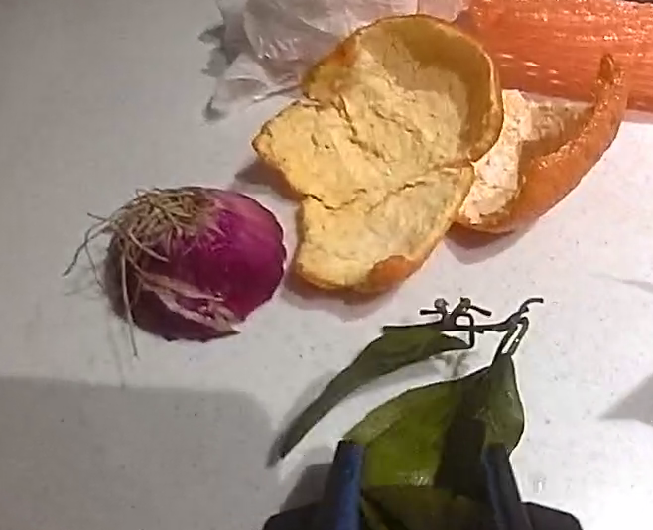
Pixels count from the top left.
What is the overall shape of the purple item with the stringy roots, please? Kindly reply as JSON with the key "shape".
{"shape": "rounded"}
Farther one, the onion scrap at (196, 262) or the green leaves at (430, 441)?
The onion scrap, I'd say.
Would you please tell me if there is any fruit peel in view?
Yes, there is orange peel.
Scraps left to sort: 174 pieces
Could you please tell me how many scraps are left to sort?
174 pieces are left.
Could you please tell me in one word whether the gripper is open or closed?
Open
